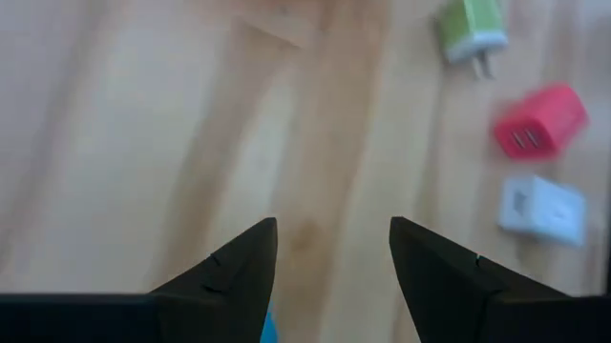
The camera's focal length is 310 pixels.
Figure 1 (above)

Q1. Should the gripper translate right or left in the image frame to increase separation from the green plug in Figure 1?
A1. left

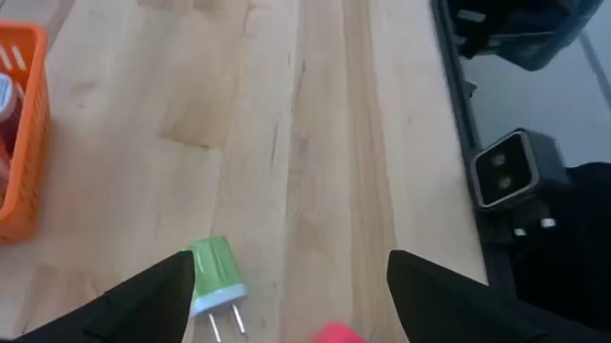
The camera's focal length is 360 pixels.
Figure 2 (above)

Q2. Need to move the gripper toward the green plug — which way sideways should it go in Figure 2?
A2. left

